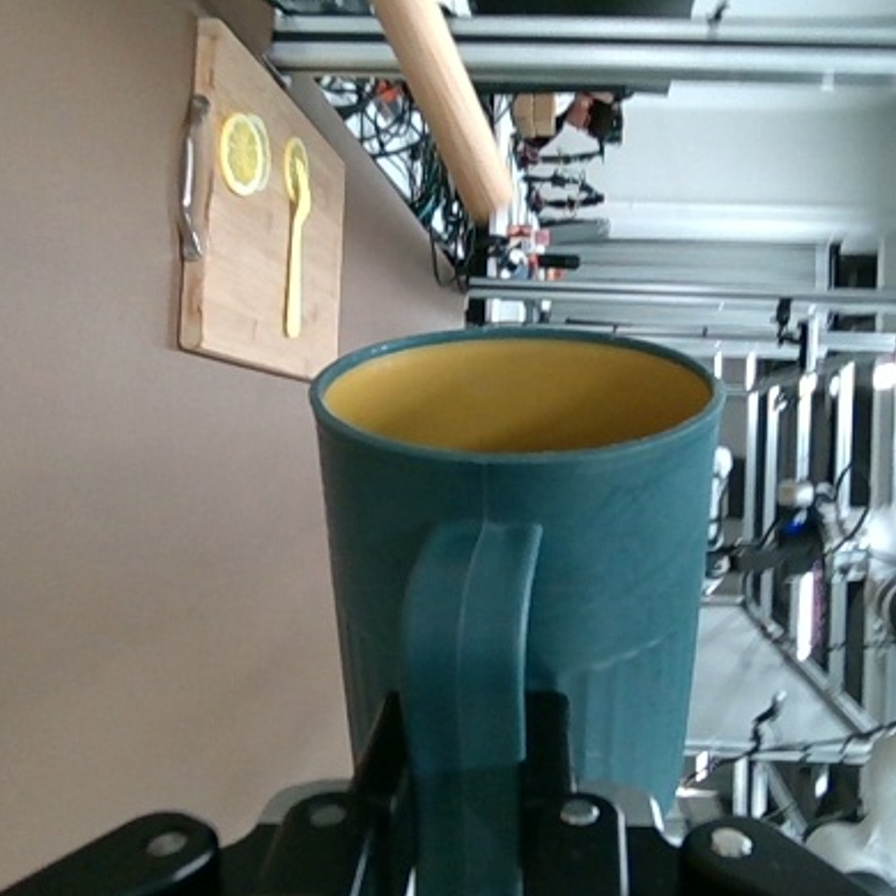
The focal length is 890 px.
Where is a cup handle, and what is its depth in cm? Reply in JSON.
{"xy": [467, 596], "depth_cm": 12.0}
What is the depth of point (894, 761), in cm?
115.3
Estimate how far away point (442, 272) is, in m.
1.607
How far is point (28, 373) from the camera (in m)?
0.461
